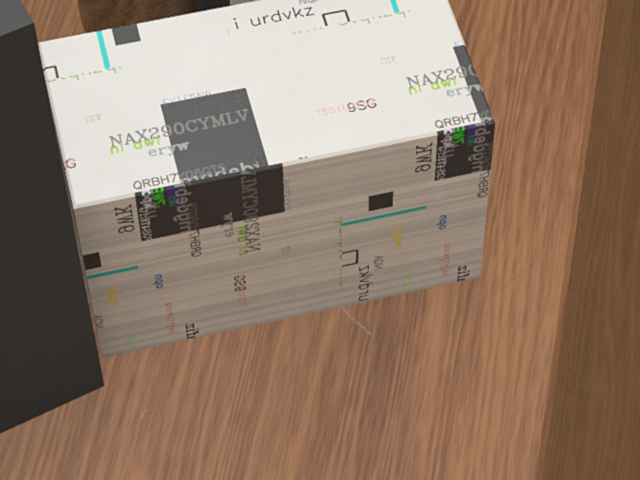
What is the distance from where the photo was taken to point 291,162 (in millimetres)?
563

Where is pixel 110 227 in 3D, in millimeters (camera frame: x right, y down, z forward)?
(-60, -4, 566)

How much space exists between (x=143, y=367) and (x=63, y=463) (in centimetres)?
4.1

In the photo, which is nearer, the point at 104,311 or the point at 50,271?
the point at 50,271

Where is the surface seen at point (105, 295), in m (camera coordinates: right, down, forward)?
(-0.065, 0.017, 0.592)

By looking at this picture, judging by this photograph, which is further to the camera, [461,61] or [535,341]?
[535,341]

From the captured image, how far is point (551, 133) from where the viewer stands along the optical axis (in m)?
0.671

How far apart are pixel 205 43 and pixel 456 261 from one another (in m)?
0.108

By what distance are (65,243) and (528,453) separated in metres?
0.158

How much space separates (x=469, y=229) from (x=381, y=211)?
0.035 meters

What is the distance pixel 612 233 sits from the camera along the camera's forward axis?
1.606 m

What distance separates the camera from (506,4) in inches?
27.76

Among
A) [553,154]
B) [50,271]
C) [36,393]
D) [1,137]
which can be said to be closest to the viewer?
[1,137]

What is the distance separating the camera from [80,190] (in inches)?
21.93

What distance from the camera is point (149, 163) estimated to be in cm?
56.2

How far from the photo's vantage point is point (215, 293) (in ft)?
1.987

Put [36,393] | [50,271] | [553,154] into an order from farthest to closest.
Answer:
[553,154], [36,393], [50,271]

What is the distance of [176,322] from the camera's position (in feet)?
2.012

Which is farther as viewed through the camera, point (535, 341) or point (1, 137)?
point (535, 341)

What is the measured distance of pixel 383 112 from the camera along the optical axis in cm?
57.2

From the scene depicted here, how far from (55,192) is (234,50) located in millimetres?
86

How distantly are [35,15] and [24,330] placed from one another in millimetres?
173

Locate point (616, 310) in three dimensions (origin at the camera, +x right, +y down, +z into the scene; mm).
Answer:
(237, 56, 1563)
